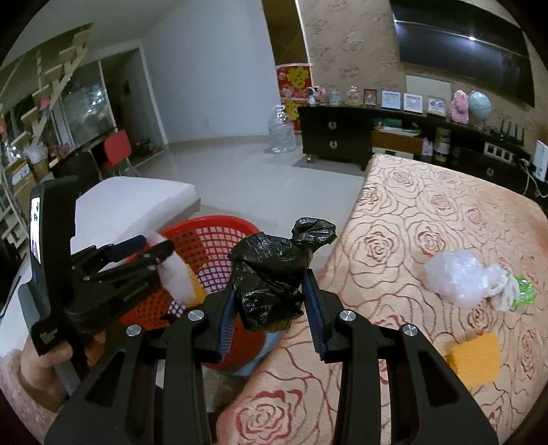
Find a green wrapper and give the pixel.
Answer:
(524, 291)

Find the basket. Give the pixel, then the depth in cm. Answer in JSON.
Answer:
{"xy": [212, 240], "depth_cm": 32.7}

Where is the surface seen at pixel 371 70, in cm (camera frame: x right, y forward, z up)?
(76.4, 116.8, 119.2)

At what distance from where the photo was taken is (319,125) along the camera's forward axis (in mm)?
1294

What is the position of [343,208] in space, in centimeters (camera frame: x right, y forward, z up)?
(36.6, 104.6, 8.9)

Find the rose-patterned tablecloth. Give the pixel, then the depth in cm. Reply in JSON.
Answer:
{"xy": [411, 212], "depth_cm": 33.1}

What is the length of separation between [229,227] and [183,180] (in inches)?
66.55

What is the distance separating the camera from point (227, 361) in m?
0.249

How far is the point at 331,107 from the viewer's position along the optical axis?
1179 millimetres

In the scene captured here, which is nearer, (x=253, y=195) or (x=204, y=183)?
(x=253, y=195)

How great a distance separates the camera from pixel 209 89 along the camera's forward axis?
2068 mm

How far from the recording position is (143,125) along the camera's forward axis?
318.4cm

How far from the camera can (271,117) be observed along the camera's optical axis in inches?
67.79

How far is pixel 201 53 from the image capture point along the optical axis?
1.773 meters

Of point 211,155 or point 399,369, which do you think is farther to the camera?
point 211,155

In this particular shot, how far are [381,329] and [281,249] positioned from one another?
2.70 inches

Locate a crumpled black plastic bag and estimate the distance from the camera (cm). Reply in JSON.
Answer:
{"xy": [274, 270], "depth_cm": 11.0}

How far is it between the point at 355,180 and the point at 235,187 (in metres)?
0.812

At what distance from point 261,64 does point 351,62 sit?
34.03 inches

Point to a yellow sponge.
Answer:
(474, 356)

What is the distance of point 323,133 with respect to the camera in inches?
51.87

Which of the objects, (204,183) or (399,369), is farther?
(204,183)

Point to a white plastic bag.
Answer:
(456, 277)
